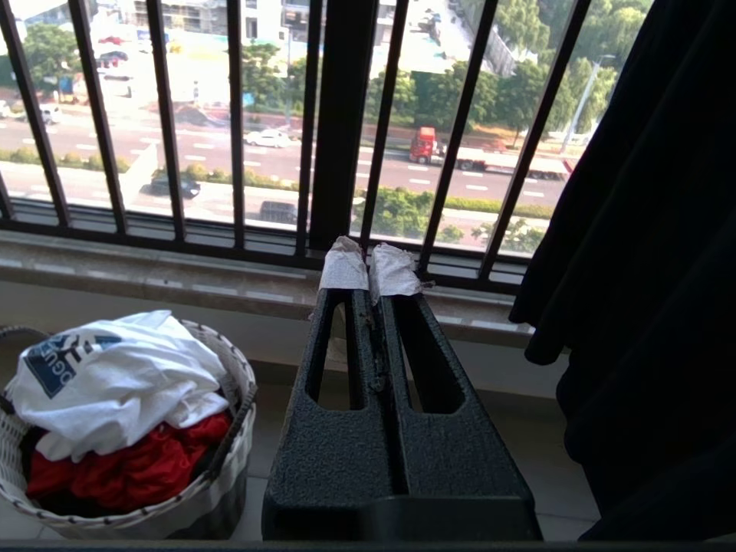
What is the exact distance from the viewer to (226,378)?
2.651 feet

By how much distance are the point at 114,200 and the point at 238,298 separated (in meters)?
0.319

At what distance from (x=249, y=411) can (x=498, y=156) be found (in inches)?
24.37

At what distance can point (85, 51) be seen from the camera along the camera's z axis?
798 mm

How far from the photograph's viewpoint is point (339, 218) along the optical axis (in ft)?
3.375

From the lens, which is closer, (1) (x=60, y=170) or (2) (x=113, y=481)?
(2) (x=113, y=481)

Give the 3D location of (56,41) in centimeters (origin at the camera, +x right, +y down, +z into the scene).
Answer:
(-53.0, -40.0, 80.5)

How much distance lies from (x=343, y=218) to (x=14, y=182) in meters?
0.705

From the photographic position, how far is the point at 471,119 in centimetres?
88.3

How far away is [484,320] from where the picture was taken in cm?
104.8

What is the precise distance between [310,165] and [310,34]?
0.779 feet

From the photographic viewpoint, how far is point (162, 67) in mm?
815

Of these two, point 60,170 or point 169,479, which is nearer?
point 169,479

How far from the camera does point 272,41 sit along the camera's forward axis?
0.815 meters

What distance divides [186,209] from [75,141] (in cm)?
24.6

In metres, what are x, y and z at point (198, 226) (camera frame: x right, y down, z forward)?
(-0.365, -0.107, 1.053)

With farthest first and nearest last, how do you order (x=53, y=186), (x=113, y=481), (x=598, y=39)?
1. (x=53, y=186)
2. (x=598, y=39)
3. (x=113, y=481)

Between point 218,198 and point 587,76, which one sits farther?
point 218,198

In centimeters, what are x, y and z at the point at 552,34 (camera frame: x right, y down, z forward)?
(28.1, -37.1, 79.3)

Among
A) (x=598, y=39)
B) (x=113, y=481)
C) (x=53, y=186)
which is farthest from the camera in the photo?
(x=53, y=186)

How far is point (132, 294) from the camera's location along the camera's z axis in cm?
101.1

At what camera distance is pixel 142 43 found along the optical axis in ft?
2.649

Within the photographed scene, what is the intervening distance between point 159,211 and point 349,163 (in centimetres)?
43.1
